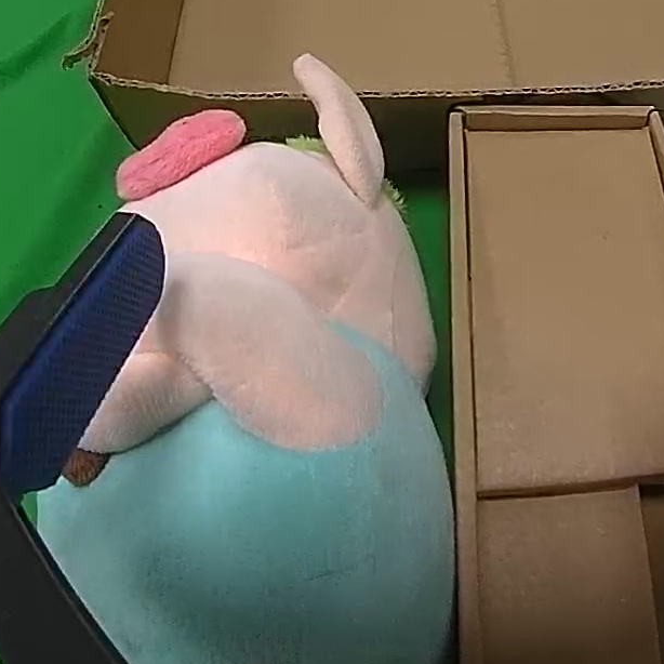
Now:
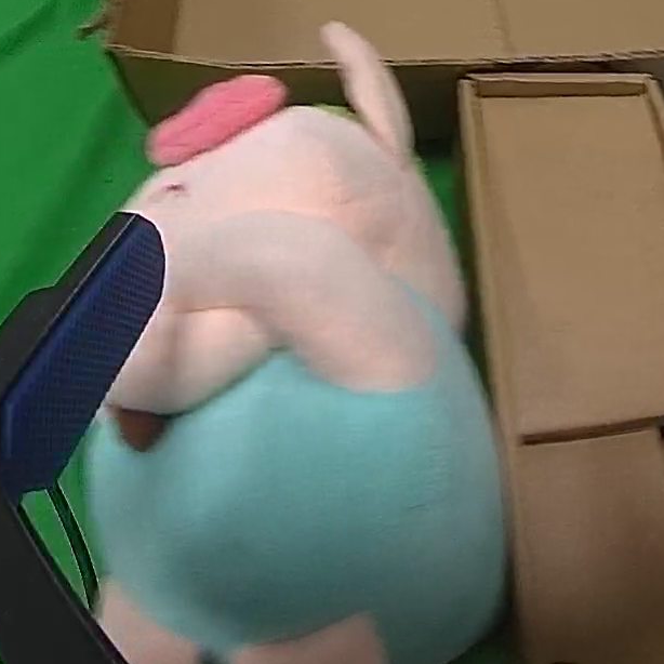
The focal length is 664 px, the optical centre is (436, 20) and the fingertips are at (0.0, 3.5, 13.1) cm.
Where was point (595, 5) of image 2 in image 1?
[606, 30]
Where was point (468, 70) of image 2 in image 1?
[458, 103]
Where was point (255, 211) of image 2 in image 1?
[199, 254]
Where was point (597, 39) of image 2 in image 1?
[607, 66]
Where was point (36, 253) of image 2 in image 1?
[31, 270]
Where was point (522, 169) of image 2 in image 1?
[508, 207]
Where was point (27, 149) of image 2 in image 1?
[26, 170]
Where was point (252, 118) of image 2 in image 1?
[212, 154]
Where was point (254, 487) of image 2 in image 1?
[181, 535]
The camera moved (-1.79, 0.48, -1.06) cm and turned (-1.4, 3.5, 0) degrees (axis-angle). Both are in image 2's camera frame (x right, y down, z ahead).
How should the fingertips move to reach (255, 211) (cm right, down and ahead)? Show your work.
In image 1: (199, 254)
Lens distortion: too large to triangulate
Depth by eye ≈ 13.6 cm
Right of the camera ≈ -3.9 cm
Down from the camera ≈ 4.1 cm
Offset = (right, down, depth) - fingertips = (-3.9, 4.1, 13.6) - (0.0, 3.5, 13.1) = (-3.9, 0.6, 0.5) cm
Is that point where the fingertips would close? maybe
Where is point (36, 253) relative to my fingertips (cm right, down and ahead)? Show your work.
In image 1: (31, 270)
Lens distortion: too large to triangulate
Depth by eye ≈ 23.0 cm
Right of the camera ≈ -16.8 cm
Down from the camera ≈ 9.8 cm
Offset = (right, down, depth) - fingertips = (-16.8, 9.8, 23.0) - (0.0, 3.5, 13.1) = (-16.8, 6.3, 9.9) cm
Is that point where the fingertips would close? no
